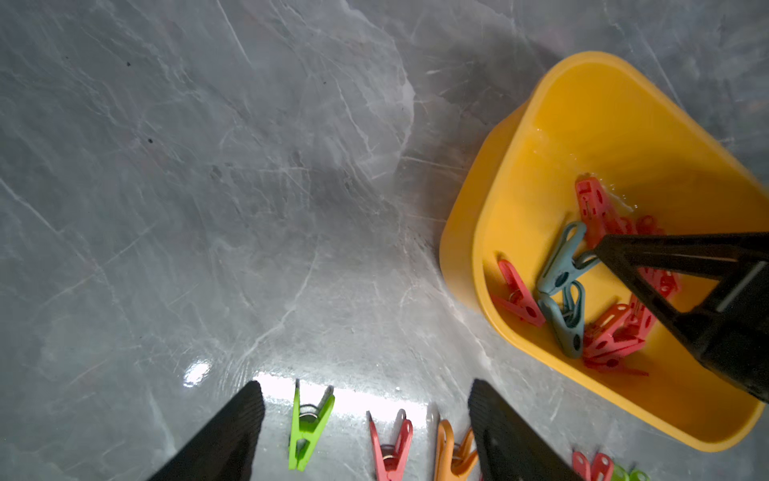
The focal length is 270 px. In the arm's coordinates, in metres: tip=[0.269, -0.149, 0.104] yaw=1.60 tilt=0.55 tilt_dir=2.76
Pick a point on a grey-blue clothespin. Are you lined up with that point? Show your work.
Grey-blue clothespin: at (564, 267)
Where the gripper would land: (340, 324)
Error right in the image ≈ 0.167 m
Error up in the image ≈ 0.034 m
Image right, in the arm's axes = (cos(yaw), sin(yaw)) = (cos(1.60), sin(1.60)) = (-0.029, 1.000)
Image up, in the arm's axes = (-sin(yaw), cos(yaw)) = (-1.000, -0.029)
Move = error right * image right + error up * image up = 0.167 * (-0.029, 1.000) + 0.034 * (-1.000, -0.029) = (-0.039, 0.166) m
Target = tip + move = (0.269, -0.149) + (-0.039, 0.166) = (0.230, 0.017) m
Distance to move = sqrt((-0.039)^2 + 0.166^2) = 0.171 m
Lined up (within 0.02 m)? 0.171 >= 0.02, so no
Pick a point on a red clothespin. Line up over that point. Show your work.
Red clothespin: at (522, 304)
Where the gripper would land: (340, 324)
Error right in the image ≈ 0.133 m
Error up in the image ≈ 0.009 m
Image right, in the arm's axes = (cos(yaw), sin(yaw)) = (cos(1.60), sin(1.60)) = (-0.029, 1.000)
Image up, in the arm's axes = (-sin(yaw), cos(yaw)) = (-1.000, -0.029)
Move = error right * image right + error up * image up = 0.133 * (-0.029, 1.000) + 0.009 * (-1.000, -0.029) = (-0.013, 0.133) m
Target = tip + move = (0.269, -0.149) + (-0.013, 0.133) = (0.256, -0.016) m
Distance to move = sqrt((-0.013)^2 + 0.133^2) = 0.134 m
Lined up before the move (within 0.02 m)? 0.134 >= 0.02, so no
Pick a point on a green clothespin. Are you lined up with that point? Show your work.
Green clothespin: at (308, 423)
Where the gripper would land: (340, 324)
Error right in the image ≈ -0.021 m
Error up in the image ≈ -0.060 m
Image right, in the arm's axes = (cos(yaw), sin(yaw)) = (cos(1.60), sin(1.60)) = (-0.029, 1.000)
Image up, in the arm's axes = (-sin(yaw), cos(yaw)) = (-1.000, -0.029)
Move = error right * image right + error up * image up = -0.021 * (-0.029, 1.000) + (-0.060) * (-1.000, -0.029) = (0.061, -0.019) m
Target = tip + move = (0.269, -0.149) + (0.061, -0.019) = (0.330, -0.168) m
Distance to move = sqrt(0.061^2 + (-0.019)^2) = 0.064 m
Lined up (within 0.02 m)? 0.064 >= 0.02, so no
